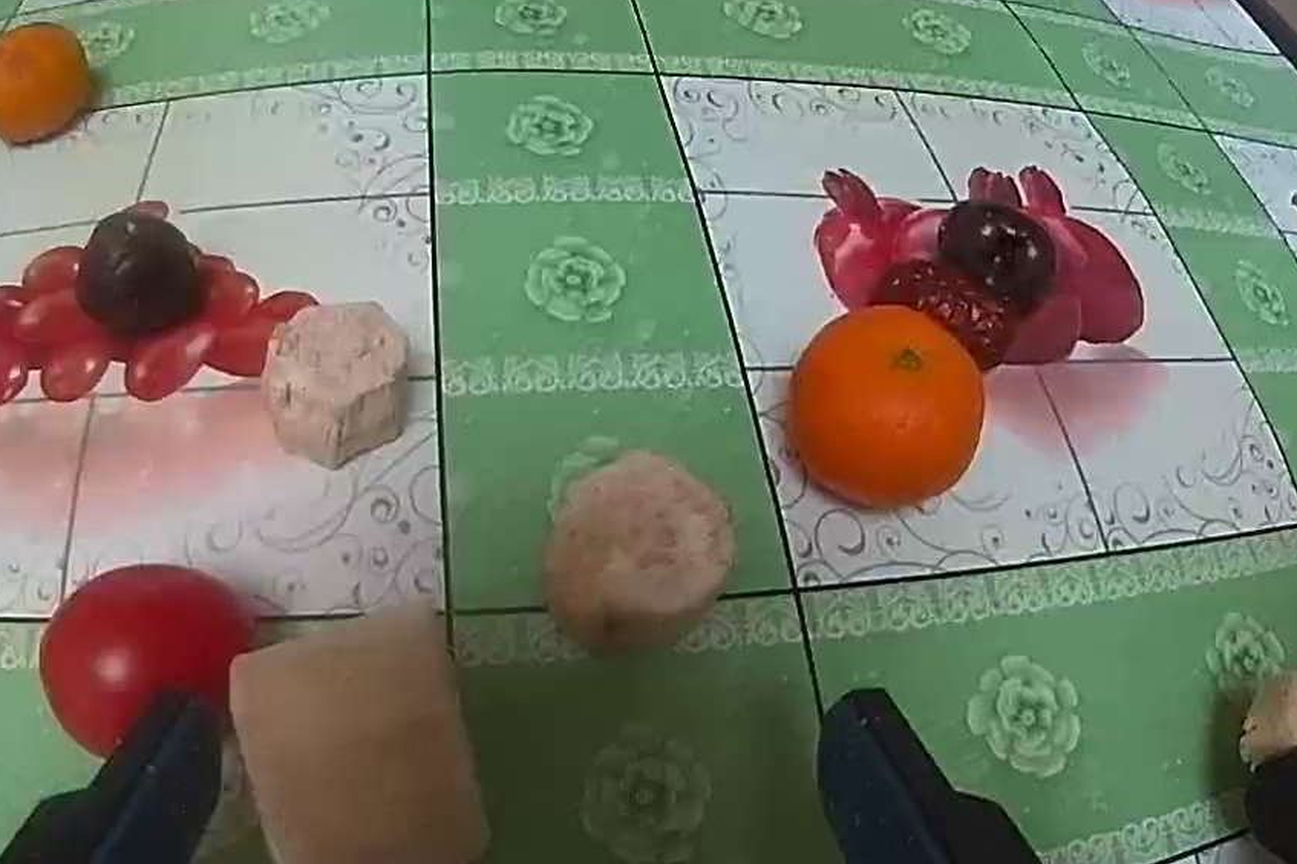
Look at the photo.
Sweeping across the picture rightward, which of the octagonal beige block at 334,379 or the red tomato at 138,654 gets touched last? Answer: The octagonal beige block.
If this photo were rotated 180 degrees, would the red tomato at 138,654 end up to the right or left of the beige cube at 357,780? Answer: Right.
If this photo were rotated a quarter turn counterclockwise, would the round beige block at 636,547 end up above or below the beige cube at 357,780? Answer: Above.
After rotating the image a quarter turn to the right, would the round beige block at 636,547 sit above or below the octagonal beige block at 334,379? Answer: Below.
